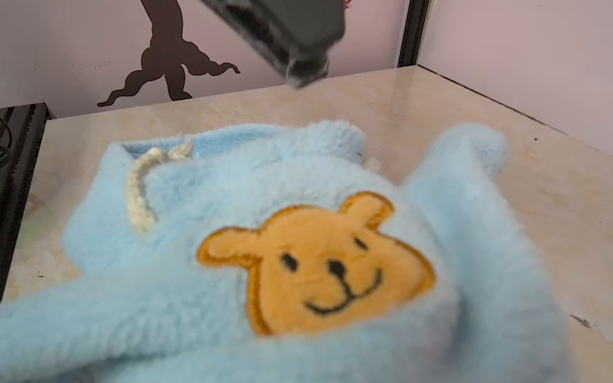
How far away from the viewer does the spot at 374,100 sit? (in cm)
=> 59.3 centimeters.
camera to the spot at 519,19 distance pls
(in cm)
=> About 59.2 centimeters.
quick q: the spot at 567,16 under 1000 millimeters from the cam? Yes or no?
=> Yes
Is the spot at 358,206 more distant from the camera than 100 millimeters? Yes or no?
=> No
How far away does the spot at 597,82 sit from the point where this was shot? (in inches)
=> About 20.2 inches from the camera.
